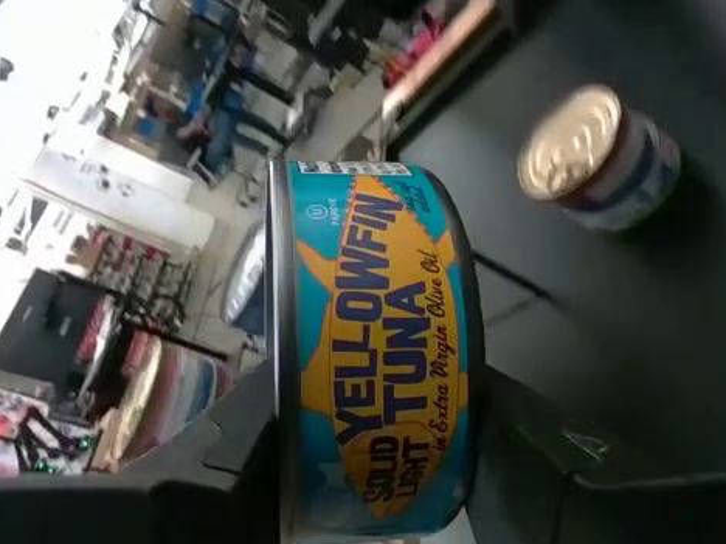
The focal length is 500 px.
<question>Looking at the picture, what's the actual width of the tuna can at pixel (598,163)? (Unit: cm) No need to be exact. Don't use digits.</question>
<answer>Eleven centimetres.</answer>
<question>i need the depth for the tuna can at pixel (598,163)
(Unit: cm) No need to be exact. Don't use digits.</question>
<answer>Thirty-four centimetres.</answer>
